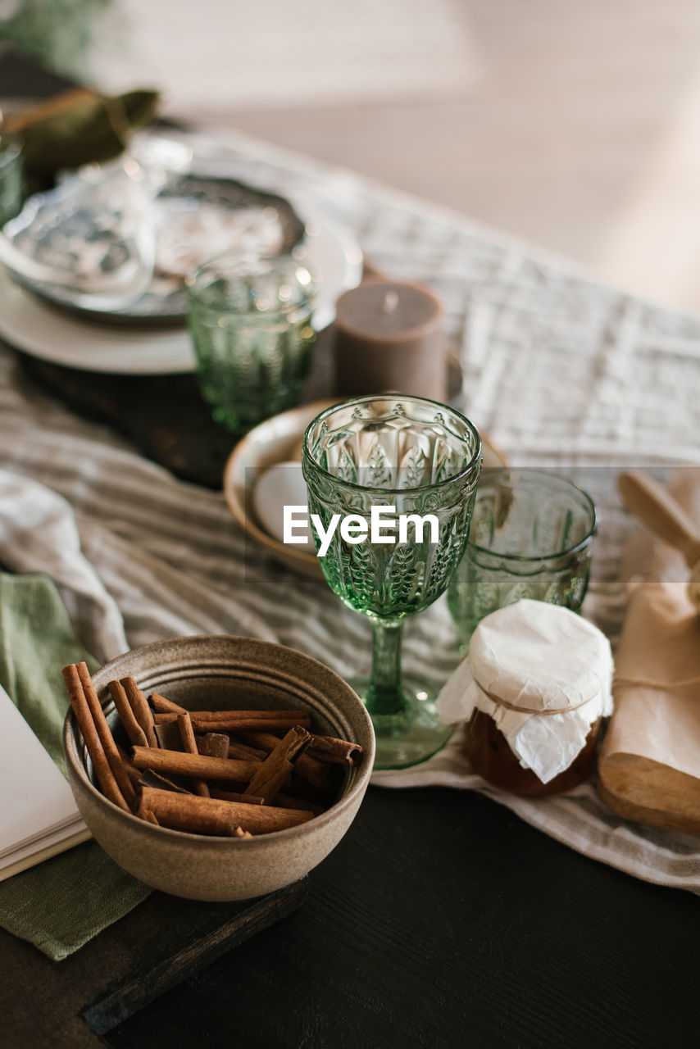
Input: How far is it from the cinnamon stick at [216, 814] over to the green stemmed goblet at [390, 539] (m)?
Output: 0.139 meters
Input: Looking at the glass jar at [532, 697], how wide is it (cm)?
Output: 7.5 centimeters
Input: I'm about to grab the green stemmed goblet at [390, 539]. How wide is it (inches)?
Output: 2.7 inches
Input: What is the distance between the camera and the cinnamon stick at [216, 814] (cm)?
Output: 60.9 centimeters
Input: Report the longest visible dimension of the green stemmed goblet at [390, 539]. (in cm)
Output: 16.8 centimeters
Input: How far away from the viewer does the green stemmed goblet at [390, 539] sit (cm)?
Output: 65.6 centimeters
